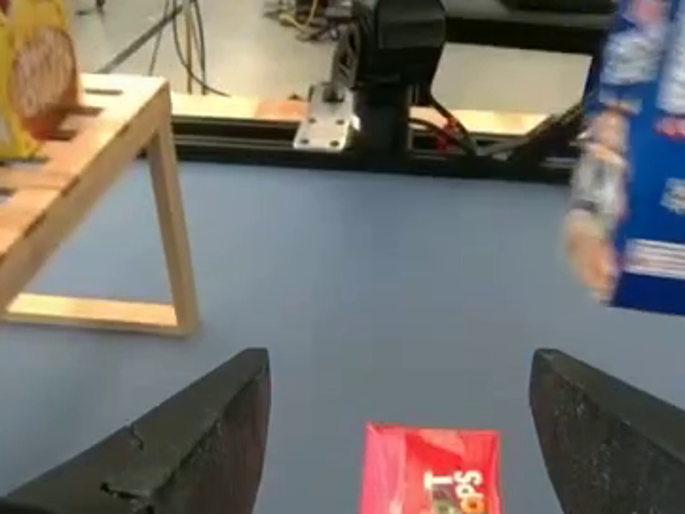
- 3D distance between point column 84, row 133 and point column 670, row 325: 0.394 metres
- 3D distance between point column 80, row 427 and point column 289, row 215: 0.255 metres
- 3D distance between point column 407, row 423 and point column 78, row 340: 0.220 metres
- point column 84, row 133 z-depth: 0.269 metres
- lens-to-point column 407, row 423 distance: 0.357 metres
